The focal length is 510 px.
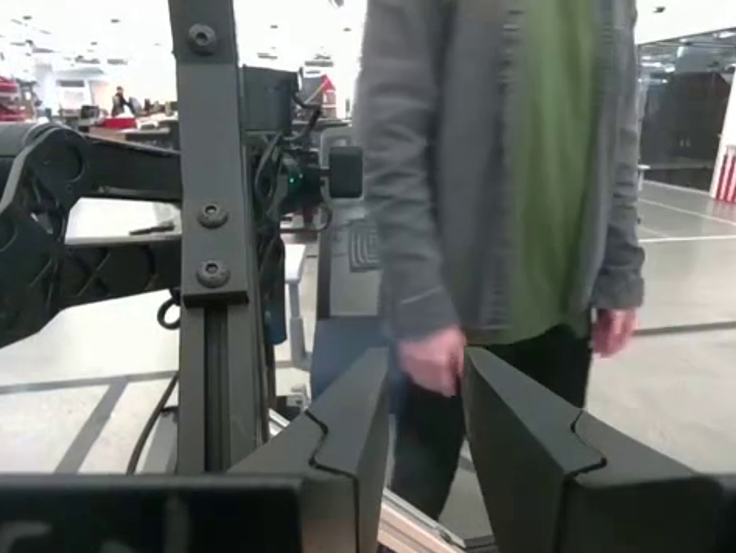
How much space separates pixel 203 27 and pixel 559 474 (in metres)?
0.16

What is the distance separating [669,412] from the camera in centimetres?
178.6

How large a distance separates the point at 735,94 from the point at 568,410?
583.9 cm

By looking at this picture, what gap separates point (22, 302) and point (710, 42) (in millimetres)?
5877

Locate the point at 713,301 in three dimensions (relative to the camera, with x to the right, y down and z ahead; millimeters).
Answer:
(1890, 136, 2669)

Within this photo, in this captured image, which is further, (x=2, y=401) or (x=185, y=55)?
(x=2, y=401)

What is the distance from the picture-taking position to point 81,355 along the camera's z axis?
2259 millimetres

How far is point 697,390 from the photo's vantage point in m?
1.90

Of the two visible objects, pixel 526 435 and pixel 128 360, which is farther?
pixel 128 360

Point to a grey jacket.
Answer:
[428,153]

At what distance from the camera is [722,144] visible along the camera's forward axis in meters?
4.67

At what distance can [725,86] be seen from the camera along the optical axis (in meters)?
4.49

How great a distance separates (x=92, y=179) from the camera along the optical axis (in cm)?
28.3

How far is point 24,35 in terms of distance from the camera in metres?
4.28

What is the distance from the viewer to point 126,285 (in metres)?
0.31

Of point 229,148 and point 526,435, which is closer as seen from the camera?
point 526,435

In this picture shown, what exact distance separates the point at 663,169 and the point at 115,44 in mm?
5298

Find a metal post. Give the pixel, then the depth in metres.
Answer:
[215, 231], 0.159 metres

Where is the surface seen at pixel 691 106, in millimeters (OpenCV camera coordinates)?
(3127, -1638, 4735)
